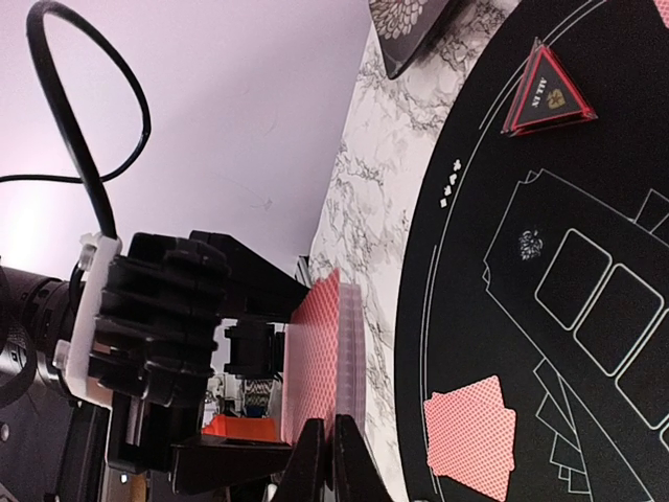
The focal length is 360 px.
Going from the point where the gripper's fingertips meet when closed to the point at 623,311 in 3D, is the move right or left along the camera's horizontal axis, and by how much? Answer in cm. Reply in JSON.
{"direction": "right", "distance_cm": 13.7}

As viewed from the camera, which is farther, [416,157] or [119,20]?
[119,20]

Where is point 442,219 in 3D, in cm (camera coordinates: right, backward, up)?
(9.4, -27.9, 2.3)

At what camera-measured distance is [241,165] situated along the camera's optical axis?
0.592 metres

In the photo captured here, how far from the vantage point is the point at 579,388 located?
0.142 metres

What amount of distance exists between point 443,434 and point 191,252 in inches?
9.83

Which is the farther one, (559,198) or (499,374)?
(499,374)

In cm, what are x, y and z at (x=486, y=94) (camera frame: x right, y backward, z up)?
(11.8, -23.1, 11.3)

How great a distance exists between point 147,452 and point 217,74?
52.2cm

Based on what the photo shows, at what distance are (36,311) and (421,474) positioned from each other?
0.957ft

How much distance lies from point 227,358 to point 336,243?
0.223 m

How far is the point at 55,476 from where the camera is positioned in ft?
9.771

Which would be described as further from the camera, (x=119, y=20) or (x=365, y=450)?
(x=119, y=20)

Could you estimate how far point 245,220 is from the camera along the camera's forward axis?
657 millimetres

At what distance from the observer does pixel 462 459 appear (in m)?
0.213

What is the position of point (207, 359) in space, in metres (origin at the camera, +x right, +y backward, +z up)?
(-0.022, -0.062, -0.020)

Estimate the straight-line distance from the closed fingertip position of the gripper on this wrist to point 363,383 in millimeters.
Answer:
24

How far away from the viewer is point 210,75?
19.33 inches

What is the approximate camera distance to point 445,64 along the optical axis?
0.938 ft

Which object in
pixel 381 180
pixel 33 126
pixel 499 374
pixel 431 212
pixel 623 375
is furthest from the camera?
pixel 33 126

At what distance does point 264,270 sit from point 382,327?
234 mm

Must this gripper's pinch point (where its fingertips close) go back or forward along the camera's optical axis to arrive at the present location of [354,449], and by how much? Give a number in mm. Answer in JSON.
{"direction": "back", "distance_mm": 20}

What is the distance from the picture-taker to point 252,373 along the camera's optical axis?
0.454 metres

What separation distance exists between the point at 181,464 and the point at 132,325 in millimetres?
85

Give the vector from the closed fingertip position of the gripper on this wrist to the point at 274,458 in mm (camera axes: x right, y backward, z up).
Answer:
(-21, -31, -31)

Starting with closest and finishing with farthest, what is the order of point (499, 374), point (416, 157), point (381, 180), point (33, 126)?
point (499, 374)
point (416, 157)
point (381, 180)
point (33, 126)

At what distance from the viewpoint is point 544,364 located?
0.550 ft
